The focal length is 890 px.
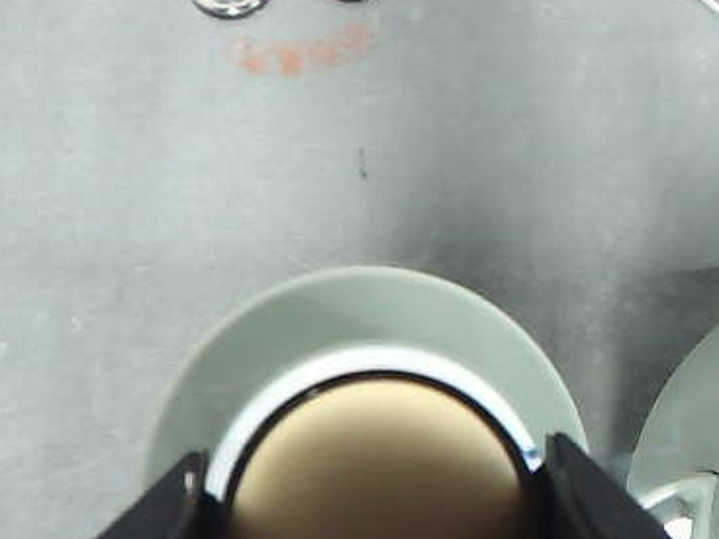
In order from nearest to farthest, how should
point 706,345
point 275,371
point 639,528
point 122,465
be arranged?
1. point 639,528
2. point 275,371
3. point 706,345
4. point 122,465

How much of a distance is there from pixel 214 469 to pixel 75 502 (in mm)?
333

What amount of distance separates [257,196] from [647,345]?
0.202m

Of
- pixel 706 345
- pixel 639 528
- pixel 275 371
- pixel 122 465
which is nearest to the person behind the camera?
pixel 639 528

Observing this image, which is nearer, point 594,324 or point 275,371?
point 275,371

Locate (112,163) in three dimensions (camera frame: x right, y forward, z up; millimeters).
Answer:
(-124, 451, 53)

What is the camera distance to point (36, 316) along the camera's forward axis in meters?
0.437

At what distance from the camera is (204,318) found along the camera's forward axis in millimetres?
433

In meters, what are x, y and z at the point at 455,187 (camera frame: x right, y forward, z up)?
(0.048, 0.439, 0.041)

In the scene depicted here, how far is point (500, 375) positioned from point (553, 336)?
0.150 meters

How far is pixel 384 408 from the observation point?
11.4cm

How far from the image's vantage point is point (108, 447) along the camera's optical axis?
1.387 ft

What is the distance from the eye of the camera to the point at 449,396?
0.383 feet

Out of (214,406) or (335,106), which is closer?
(214,406)

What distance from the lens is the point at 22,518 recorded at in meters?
0.418

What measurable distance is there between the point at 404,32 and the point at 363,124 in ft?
0.179

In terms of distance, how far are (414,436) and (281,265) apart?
12.86 inches

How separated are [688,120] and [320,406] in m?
0.378

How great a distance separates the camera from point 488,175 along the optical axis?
1.442 ft

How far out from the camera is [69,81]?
462mm

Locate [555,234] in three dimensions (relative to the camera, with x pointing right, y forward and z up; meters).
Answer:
(0.096, 0.432, 0.017)

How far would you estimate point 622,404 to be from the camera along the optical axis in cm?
41.3

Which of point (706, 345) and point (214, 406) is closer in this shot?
point (214, 406)
